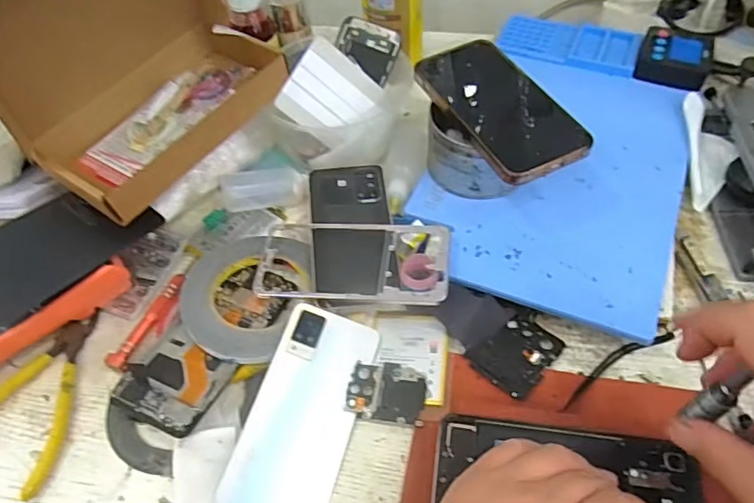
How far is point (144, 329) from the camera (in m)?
0.434
